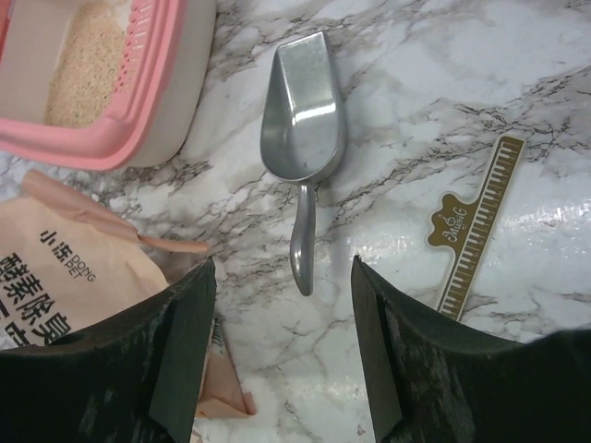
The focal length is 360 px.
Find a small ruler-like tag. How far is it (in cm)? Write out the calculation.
Pixel: (463, 225)
Endpoints: (438, 210), (491, 230)
Apparent span = sqrt((491 - 438)^2 + (230 - 210)^2) = 57 px
Actual span: about 4.1 cm
Distance = focal length * actual span / apparent span = 360 * 4.1 / 57 = 25.9 cm
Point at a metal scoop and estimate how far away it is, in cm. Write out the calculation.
Pixel: (302, 131)
Endpoints: (302, 38), (302, 293)
Apparent span = 293 - 38 = 255 px
Actual span: about 23.1 cm
Distance = focal length * actual span / apparent span = 360 * 23.1 / 255 = 32.6 cm
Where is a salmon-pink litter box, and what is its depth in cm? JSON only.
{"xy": [140, 129], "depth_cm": 35.0}
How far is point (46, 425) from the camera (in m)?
0.053
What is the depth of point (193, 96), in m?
0.411
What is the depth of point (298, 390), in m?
0.333
